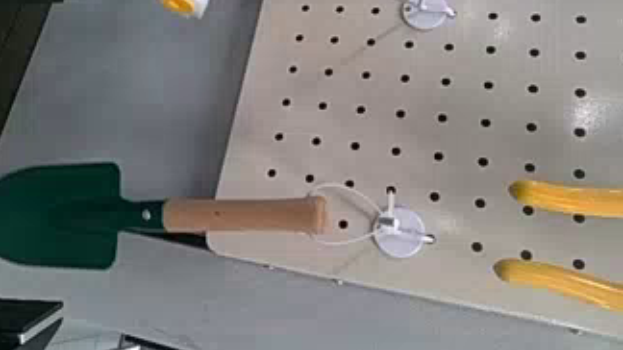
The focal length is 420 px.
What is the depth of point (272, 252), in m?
0.296
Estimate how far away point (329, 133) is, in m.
0.314
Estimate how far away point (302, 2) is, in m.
0.353
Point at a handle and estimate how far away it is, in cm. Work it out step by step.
Position in the image: (193, 216)
Edges: (164, 215), (325, 215)
Span in pixels = 325 - 164 = 161 px
True span ≈ 8.8 cm
Depth = focal length * true span / span in pixels = 420 * 8.8 / 161 = 23.0 cm
